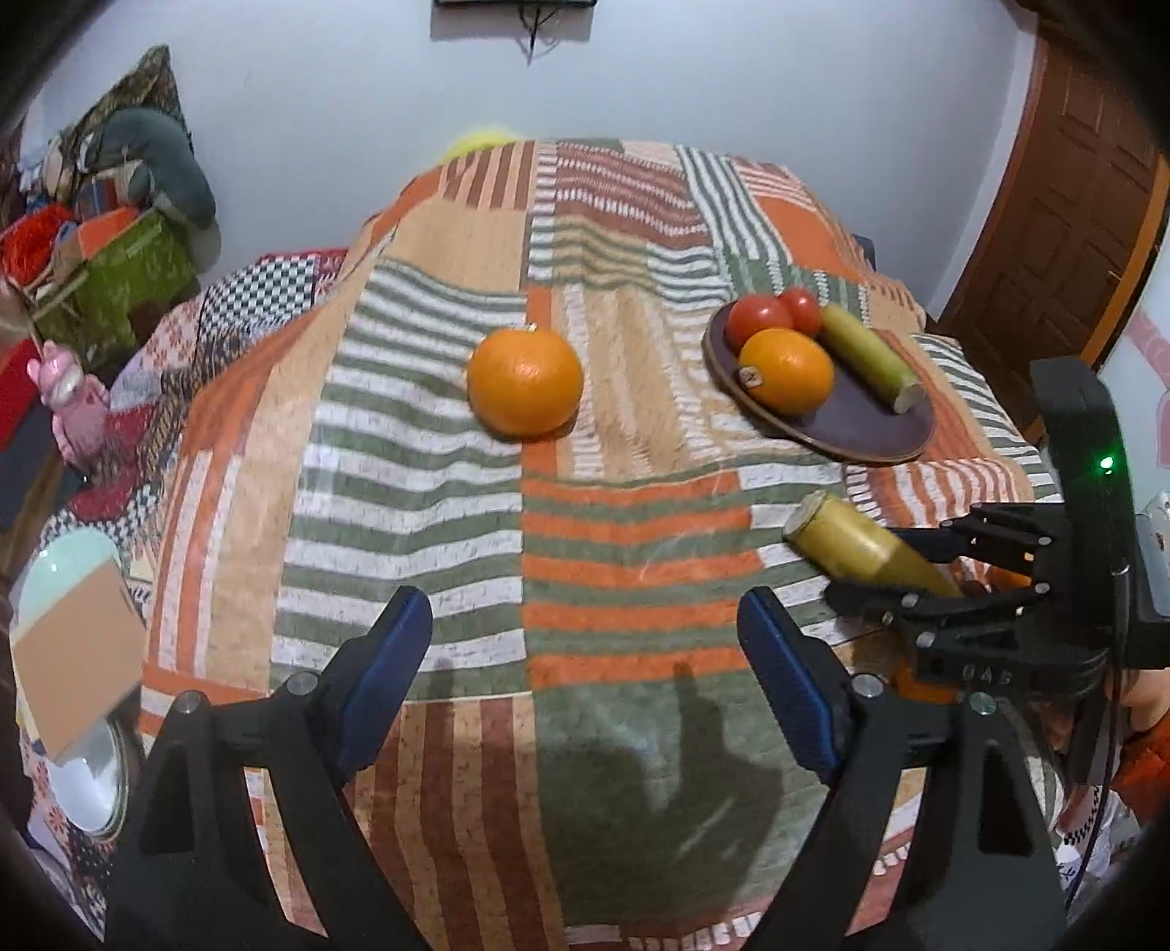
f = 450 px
If the robot picked up the dark round plate at 855,427, it would carry it to the orange at 526,381 by moving it to the left in the frame.
The side of the image the patchwork striped cloth at 586,774 must move toward to reach the dark round plate at 855,427 is the right.
Camera depth of the orange at 526,381 relative to the patchwork striped cloth at 586,774: farther.
The vertical direction in the picture that takes the dark round plate at 855,427 to the patchwork striped cloth at 586,774 is down.
Pushing the patchwork striped cloth at 586,774 to the dark round plate at 855,427 moves it, in depth from the camera, farther
Looking at the image, the patchwork striped cloth at 586,774 is positioned relative to the orange at 526,381 in this vertical direction: down.
